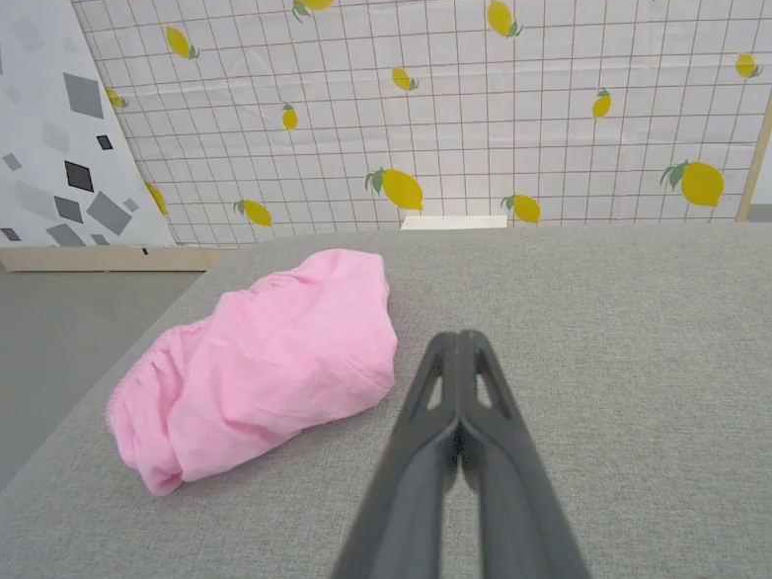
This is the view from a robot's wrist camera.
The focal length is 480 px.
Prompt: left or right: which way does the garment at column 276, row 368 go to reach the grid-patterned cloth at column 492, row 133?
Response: right

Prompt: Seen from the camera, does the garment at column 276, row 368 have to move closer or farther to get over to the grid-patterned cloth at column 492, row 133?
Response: farther

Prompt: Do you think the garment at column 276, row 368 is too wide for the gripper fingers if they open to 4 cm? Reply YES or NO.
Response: YES

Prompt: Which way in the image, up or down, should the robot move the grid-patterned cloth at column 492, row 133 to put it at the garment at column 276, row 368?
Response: down

